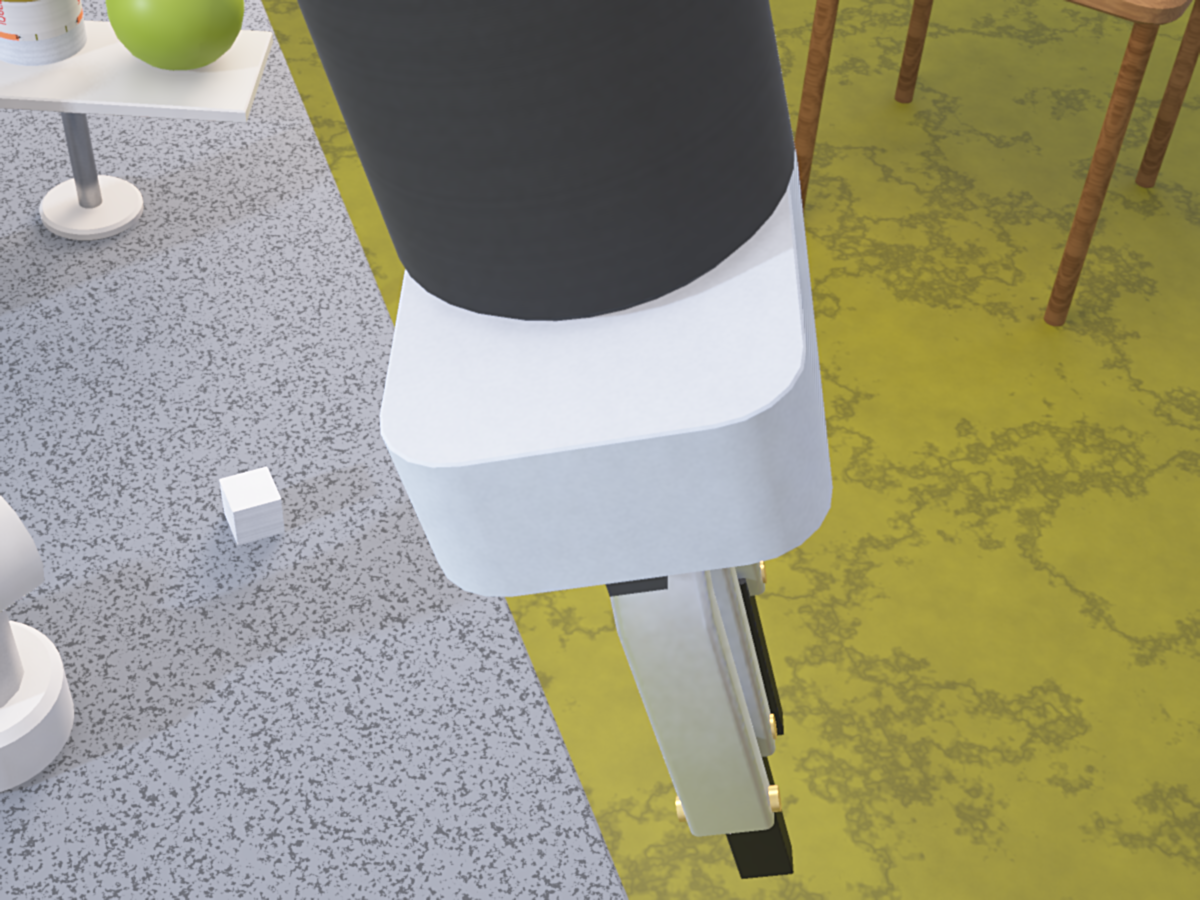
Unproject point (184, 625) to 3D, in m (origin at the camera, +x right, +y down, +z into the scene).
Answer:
(-0.187, 0.079, 0.742)

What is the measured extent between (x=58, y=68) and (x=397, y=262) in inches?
49.79

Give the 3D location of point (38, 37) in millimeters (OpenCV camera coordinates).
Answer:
(-298, -219, 872)

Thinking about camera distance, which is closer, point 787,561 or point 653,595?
point 653,595

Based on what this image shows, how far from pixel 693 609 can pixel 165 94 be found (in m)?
0.707

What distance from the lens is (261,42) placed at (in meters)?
0.913

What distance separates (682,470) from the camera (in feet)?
0.668

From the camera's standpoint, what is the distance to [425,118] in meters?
0.197

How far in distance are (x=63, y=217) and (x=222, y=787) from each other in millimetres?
408

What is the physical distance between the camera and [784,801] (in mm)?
1573

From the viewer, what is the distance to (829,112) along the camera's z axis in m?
2.465

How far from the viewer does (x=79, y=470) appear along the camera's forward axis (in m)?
0.809

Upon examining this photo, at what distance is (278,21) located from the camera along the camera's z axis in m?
2.572

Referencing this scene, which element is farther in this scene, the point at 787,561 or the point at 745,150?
the point at 787,561

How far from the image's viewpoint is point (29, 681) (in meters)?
0.672

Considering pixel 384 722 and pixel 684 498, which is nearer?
pixel 684 498

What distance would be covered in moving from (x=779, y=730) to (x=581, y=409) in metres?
0.161
